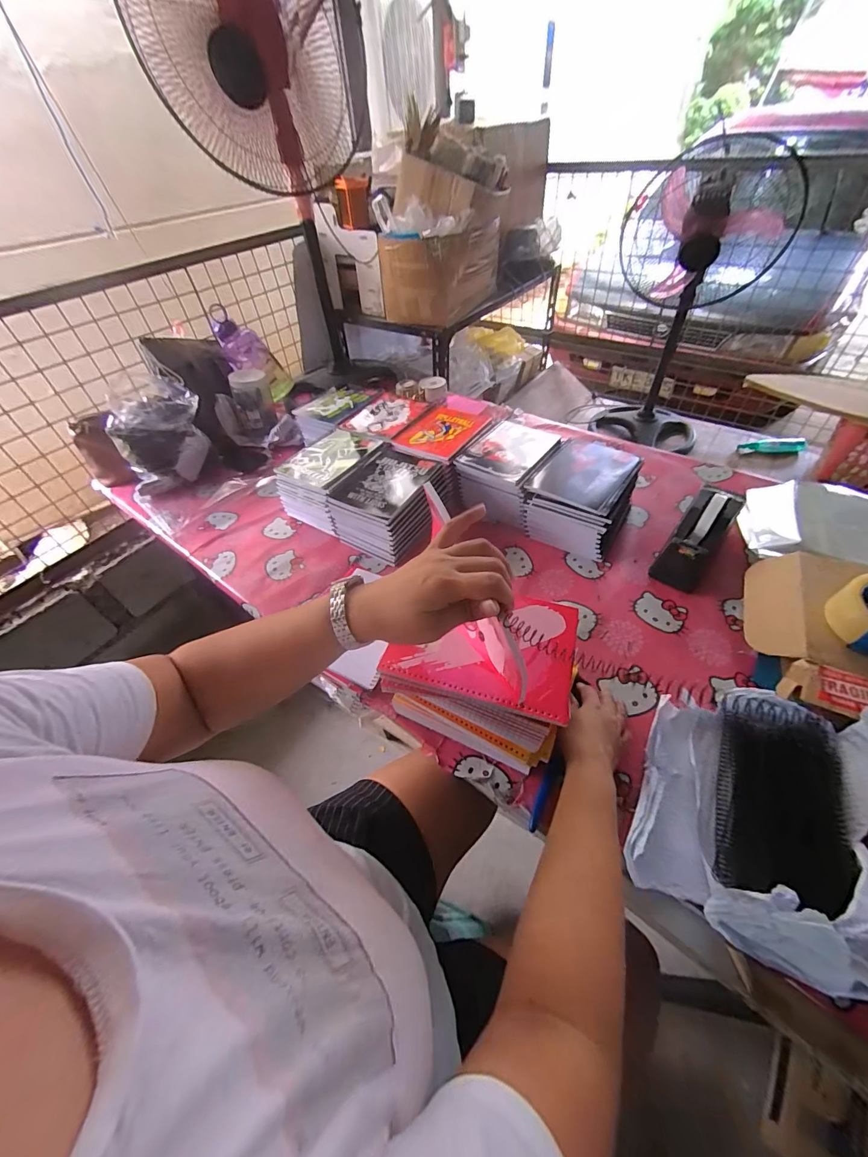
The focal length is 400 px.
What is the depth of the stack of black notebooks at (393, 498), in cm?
83.9
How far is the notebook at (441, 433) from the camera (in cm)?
92.6
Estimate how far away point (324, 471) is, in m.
0.856
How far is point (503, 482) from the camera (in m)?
0.828
